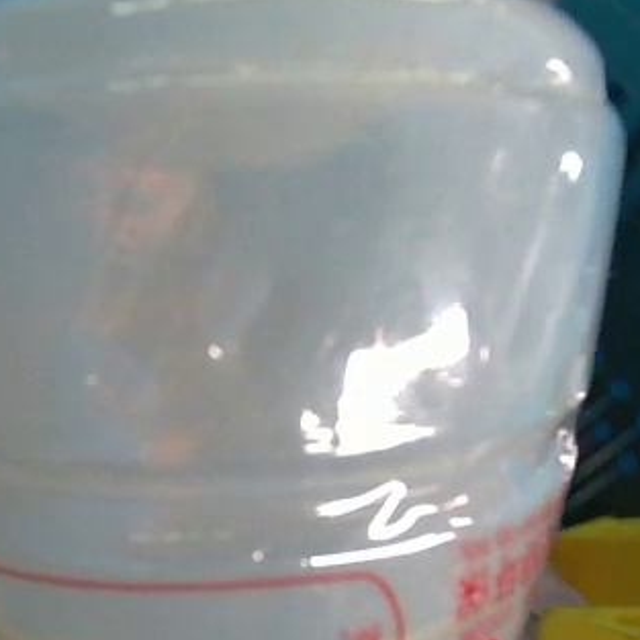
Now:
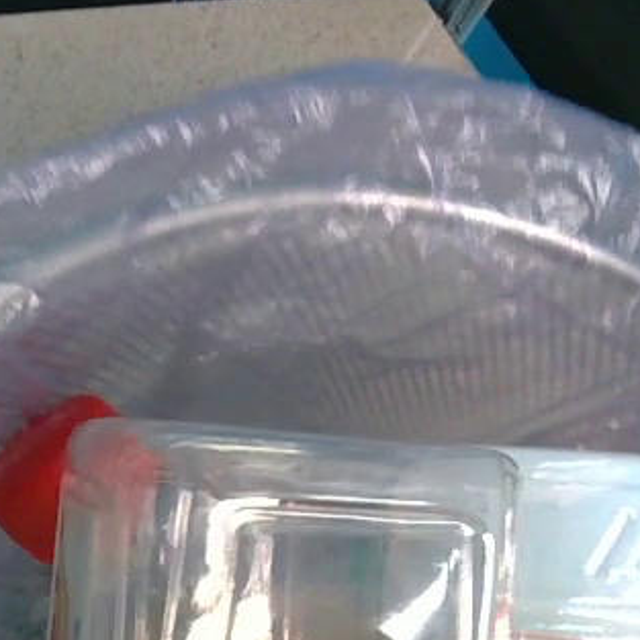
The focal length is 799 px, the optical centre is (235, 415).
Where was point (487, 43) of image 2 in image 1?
hidden
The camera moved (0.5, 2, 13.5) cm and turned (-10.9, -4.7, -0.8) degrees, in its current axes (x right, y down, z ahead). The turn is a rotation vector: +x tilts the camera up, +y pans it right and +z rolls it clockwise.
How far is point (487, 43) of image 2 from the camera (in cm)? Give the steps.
In image 1: hidden, so can't triangulate
Depth ≈ 69.5 cm
